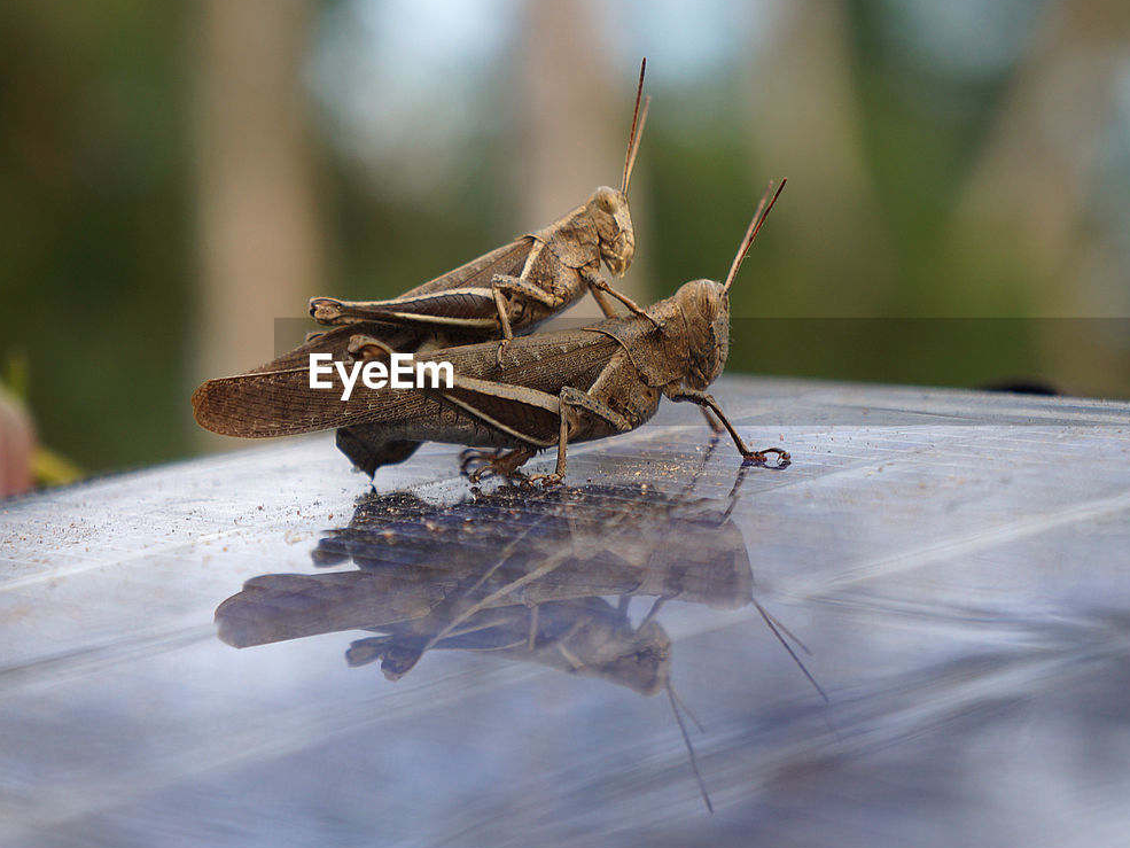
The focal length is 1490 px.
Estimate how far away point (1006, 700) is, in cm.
8.0
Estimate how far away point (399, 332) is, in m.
0.137
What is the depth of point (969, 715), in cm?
7.9
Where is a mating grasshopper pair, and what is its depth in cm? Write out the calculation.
Location: (498, 357)
Edges: (199, 419), (726, 300)
Span in the image = sqrt((726 - 199)**2 + (419 - 300)**2) = 540 px
Physical span ~ 5.0 cm
Distance = focal length * physical span / span in the image = 1490 * 5.0 / 540 = 13.8 cm
